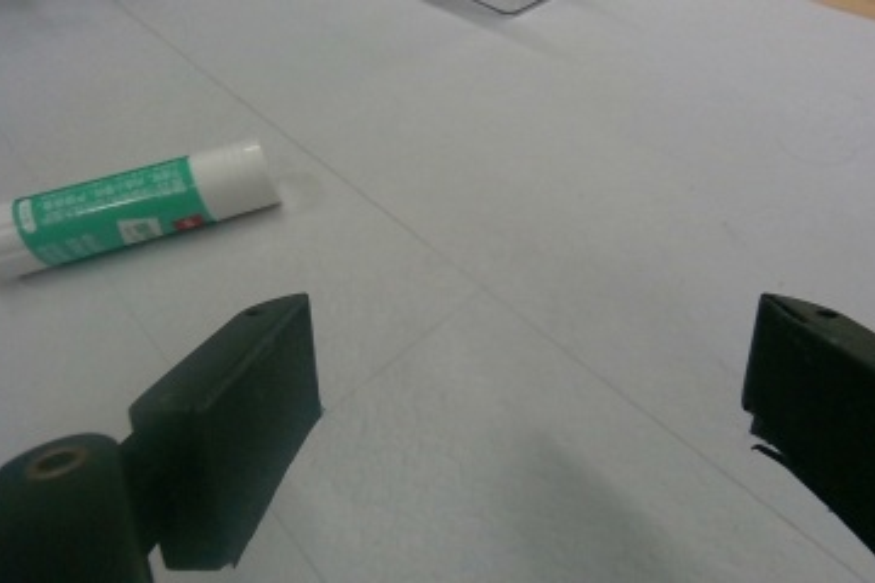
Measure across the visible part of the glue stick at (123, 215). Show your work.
Physical span ≈ 2.4 cm
Opposite edges: (112, 176), (131, 244)
Span in pixels = √((131 - 112)² + (244 - 176)²) = 71 px
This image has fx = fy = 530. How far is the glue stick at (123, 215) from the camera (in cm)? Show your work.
Depth = focal length · physical span / span in pixels = 530 · 2.4 / 71 = 17.9 cm
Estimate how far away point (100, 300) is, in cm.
18.4
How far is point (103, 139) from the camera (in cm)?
24.1
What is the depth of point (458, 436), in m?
0.152
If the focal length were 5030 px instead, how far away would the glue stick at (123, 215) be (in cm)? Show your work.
Depth = focal length · physical span / span in pixels = 5030 · 2.4 / 71 = 170.0 cm
